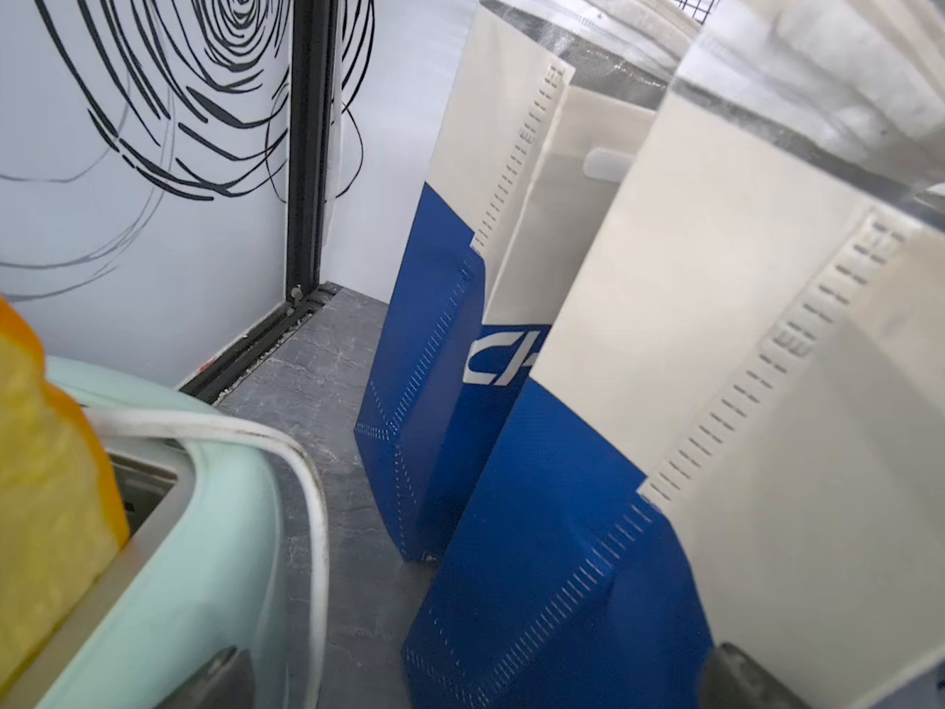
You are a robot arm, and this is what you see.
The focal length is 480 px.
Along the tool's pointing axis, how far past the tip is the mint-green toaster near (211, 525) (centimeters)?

3.4

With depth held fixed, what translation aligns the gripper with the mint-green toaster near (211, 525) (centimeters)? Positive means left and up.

[6.8, 0.5]

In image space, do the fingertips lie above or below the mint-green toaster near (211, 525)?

below

